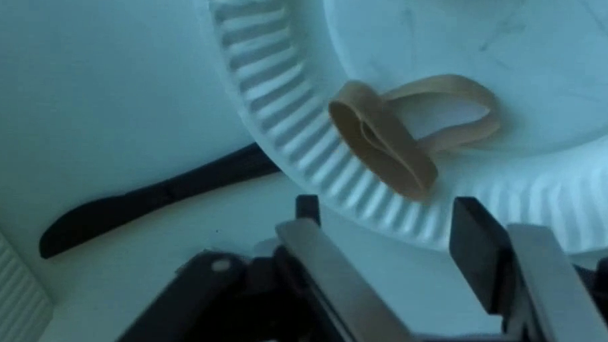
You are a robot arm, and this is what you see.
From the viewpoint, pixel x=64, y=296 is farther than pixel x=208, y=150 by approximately 7.0 centimeters.
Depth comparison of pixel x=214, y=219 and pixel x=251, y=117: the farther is pixel x=214, y=219.
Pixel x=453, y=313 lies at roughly 26.0 centimeters from the camera.
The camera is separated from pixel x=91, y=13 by 19.7 centimeters.
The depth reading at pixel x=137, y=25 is 19.7 centimeters.
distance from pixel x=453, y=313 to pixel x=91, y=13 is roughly 22.4 centimeters
